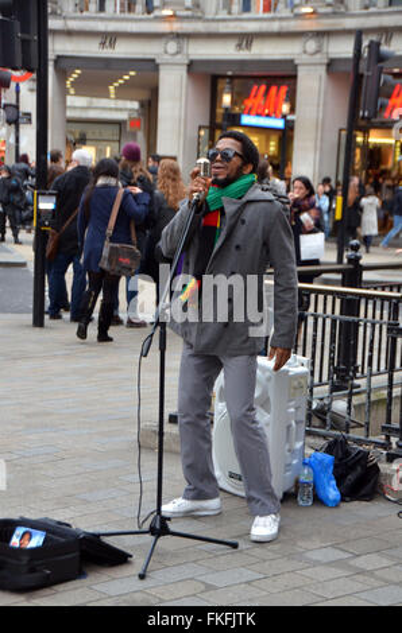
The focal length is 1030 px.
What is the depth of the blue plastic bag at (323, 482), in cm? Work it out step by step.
Opposite edges: (319, 451), (329, 507)
True span ≈ 30.5 cm
Span in pixels = √((329 - 319)² + (507 - 451)²) = 57 px
Distance from the camera = focal length × true span / span in pixels = 1030 × 30.5 / 57 = 551.1 cm
